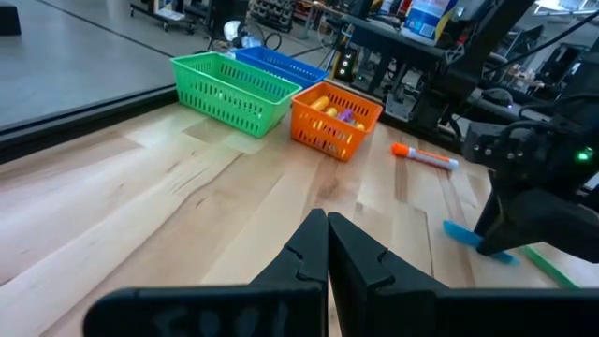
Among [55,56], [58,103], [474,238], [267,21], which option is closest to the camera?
[474,238]

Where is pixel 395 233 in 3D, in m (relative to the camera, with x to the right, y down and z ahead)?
(0.098, 0.065, 0.317)

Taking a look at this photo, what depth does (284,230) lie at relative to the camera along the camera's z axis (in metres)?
0.269

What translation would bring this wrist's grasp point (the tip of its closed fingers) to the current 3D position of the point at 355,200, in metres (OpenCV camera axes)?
(0.050, 0.014, 0.235)

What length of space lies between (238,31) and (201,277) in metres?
3.200

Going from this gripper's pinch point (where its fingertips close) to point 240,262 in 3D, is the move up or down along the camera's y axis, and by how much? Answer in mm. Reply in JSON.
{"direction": "down", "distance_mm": 49}

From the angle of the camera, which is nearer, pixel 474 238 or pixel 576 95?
pixel 576 95

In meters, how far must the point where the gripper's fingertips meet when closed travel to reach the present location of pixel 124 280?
0.152

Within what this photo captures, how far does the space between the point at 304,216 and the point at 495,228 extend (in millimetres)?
199

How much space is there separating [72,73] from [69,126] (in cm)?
237.3

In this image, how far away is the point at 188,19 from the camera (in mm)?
3610

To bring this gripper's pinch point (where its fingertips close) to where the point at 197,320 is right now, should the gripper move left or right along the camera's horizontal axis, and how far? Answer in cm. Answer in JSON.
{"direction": "left", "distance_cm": 2.3}

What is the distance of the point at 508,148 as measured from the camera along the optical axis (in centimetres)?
27.7

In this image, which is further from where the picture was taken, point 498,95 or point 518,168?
point 498,95

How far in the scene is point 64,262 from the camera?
18.5 centimetres

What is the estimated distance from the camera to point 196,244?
22.8 centimetres

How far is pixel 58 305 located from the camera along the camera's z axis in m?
0.165

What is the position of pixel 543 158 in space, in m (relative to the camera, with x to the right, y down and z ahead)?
(0.217, -0.011, 0.269)

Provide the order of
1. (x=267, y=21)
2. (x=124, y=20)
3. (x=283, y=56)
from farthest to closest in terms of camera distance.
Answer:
1. (x=267, y=21)
2. (x=124, y=20)
3. (x=283, y=56)

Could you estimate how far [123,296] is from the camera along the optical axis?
0.035 metres

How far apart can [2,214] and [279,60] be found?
490 millimetres

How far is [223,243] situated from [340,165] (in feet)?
0.701

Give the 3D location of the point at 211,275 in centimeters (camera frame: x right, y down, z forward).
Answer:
(-6.3, 7.2, 20.9)

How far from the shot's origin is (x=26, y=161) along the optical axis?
243mm

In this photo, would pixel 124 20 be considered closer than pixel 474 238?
No

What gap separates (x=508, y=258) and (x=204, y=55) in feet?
1.536

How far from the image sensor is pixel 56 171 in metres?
0.243
